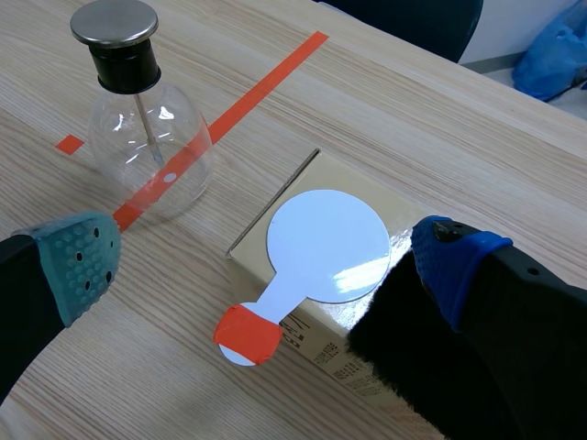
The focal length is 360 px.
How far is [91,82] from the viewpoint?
39.9 cm

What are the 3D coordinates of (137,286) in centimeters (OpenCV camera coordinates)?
(-13.1, 5.5, 28.8)

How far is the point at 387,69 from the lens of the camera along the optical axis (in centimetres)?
46.1

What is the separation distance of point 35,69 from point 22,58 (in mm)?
26

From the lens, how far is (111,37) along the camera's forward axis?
20.4 cm

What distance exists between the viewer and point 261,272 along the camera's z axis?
0.192 meters

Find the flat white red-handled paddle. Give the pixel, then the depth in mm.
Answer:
[327,246], 202 mm

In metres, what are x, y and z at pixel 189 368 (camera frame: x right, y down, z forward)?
(-0.080, 0.110, 0.261)

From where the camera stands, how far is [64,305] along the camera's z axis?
0.092 metres

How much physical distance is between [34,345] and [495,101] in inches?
20.14

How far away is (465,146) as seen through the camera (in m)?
0.403

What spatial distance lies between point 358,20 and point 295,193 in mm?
407

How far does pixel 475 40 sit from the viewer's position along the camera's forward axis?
4.862ft

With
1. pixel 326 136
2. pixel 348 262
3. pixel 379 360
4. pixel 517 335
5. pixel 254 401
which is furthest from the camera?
pixel 326 136

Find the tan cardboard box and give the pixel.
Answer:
(307, 179)

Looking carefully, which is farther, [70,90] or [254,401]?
[70,90]

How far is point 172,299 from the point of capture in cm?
28.5

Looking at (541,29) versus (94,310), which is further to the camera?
(541,29)

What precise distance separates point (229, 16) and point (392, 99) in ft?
0.831

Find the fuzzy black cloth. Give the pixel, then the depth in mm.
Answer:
(394, 366), 170 mm
